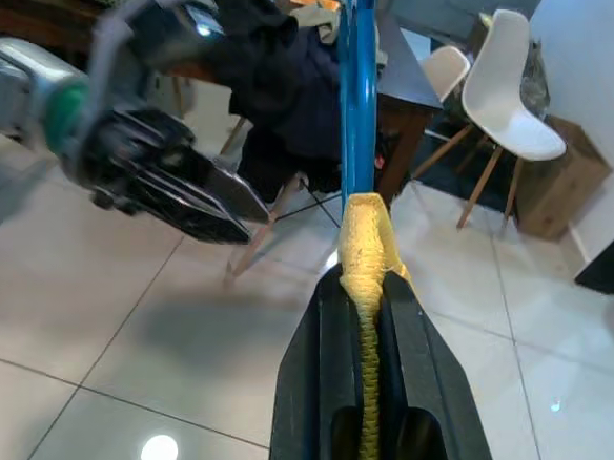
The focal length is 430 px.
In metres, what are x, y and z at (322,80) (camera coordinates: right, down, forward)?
(0.026, -0.249, 0.699)

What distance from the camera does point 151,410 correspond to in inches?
34.10

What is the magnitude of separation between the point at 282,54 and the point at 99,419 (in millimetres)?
765

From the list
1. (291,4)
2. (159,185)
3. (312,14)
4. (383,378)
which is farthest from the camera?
(291,4)

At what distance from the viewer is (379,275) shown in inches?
3.63

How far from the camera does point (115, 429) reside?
2.736ft

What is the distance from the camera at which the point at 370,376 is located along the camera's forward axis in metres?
0.08

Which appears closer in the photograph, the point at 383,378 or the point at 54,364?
the point at 383,378

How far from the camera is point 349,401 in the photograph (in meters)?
0.07

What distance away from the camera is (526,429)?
98.5 centimetres

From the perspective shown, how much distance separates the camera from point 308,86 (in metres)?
0.69

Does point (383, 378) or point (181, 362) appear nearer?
point (383, 378)

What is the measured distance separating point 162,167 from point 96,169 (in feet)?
0.12

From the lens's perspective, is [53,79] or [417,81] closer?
[53,79]

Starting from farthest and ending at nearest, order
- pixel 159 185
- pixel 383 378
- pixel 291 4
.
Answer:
pixel 291 4
pixel 159 185
pixel 383 378

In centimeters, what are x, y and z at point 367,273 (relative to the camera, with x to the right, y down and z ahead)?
(1.3, 0.9, 9.2)

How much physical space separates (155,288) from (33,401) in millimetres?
325

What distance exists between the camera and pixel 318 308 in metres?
0.08

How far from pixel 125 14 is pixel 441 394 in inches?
9.05

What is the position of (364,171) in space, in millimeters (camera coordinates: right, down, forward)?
(17, -17, 122)

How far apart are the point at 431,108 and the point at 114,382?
0.84 metres

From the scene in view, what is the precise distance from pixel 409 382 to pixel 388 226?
51 millimetres

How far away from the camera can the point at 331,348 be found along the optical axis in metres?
0.07
